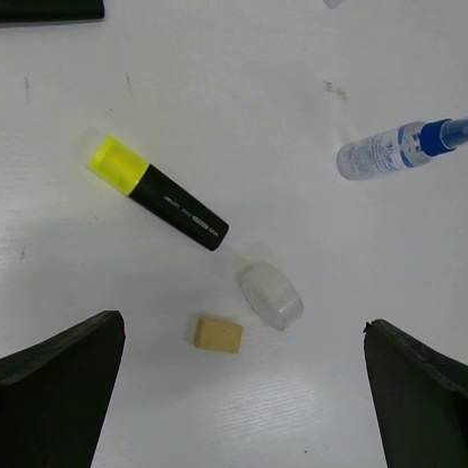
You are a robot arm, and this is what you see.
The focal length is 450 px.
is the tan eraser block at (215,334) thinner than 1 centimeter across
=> No.
